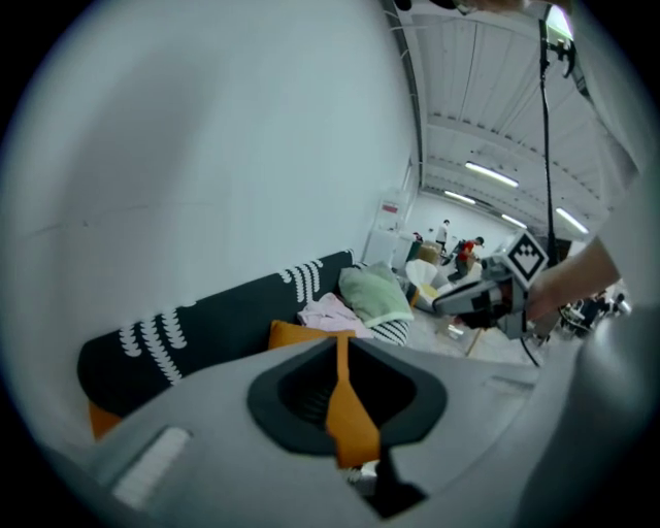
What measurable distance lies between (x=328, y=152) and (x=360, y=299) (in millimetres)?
820

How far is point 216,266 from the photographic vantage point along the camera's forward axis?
0.426 m

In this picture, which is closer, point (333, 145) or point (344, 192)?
point (333, 145)

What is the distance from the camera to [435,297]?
1.911m

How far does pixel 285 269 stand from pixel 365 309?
499 mm

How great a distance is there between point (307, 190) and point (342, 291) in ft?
2.188

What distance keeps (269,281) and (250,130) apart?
1.786 ft

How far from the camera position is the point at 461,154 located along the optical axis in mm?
2299

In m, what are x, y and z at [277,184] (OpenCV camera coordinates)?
(-0.210, -0.287, 0.519)

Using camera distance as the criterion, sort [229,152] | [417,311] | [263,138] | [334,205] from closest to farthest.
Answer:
[229,152] → [263,138] → [334,205] → [417,311]

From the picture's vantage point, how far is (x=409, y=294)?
1.145 m

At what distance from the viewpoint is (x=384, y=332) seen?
84.7cm

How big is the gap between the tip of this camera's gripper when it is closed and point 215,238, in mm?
482

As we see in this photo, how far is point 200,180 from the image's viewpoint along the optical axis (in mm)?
302

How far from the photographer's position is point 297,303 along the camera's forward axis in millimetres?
737

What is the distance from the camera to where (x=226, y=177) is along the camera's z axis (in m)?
0.359

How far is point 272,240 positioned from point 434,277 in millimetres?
2480

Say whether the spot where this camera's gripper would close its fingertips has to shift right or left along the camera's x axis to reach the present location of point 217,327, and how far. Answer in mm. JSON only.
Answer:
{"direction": "left", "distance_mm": 388}

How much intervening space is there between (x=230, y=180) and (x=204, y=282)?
0.319 m

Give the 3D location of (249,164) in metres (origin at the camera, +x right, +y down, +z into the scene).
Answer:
(-0.265, -0.301, 0.397)

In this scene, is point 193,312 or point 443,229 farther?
point 443,229

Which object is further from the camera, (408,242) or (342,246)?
(408,242)

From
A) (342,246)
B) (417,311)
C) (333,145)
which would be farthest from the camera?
(417,311)

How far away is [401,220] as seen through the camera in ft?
5.027

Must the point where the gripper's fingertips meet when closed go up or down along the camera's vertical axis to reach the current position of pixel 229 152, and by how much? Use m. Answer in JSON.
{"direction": "up", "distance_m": 0.361}

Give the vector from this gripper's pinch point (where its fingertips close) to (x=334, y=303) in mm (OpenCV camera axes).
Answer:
(-11, 201, 817)

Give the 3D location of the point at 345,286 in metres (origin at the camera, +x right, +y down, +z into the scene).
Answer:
(0.073, 0.162, 1.028)
